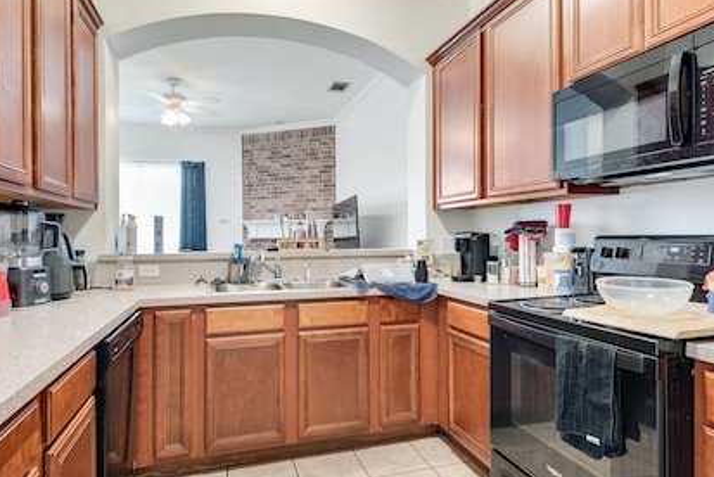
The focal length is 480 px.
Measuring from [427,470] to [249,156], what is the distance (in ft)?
18.2

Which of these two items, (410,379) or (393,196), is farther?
(393,196)

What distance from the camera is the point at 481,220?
3141 millimetres

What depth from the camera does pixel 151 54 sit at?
419 cm

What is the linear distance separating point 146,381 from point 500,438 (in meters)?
1.55

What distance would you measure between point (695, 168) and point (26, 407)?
1951mm

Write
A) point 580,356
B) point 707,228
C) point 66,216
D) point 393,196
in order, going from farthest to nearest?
1. point 393,196
2. point 66,216
3. point 707,228
4. point 580,356

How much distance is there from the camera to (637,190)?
2.03 meters

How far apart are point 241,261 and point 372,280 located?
2.59 feet

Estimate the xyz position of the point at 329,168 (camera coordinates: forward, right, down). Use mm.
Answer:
(6492, -380, -957)

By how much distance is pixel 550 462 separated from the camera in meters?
1.58

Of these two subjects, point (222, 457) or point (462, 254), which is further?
point (462, 254)

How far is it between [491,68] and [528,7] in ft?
1.12

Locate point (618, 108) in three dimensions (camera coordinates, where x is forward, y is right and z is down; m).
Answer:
(1.72, 0.94, -0.47)

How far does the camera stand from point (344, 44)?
3.12 meters

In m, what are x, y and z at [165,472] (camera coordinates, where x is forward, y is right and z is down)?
(2.26, -0.92, 1.12)

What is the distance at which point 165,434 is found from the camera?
87.2 inches

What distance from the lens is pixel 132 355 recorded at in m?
1.92

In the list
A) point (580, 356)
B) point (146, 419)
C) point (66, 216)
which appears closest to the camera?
point (580, 356)

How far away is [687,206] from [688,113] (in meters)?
0.49

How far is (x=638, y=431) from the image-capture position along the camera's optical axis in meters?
1.25

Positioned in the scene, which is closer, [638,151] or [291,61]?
[638,151]

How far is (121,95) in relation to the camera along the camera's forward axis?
536cm
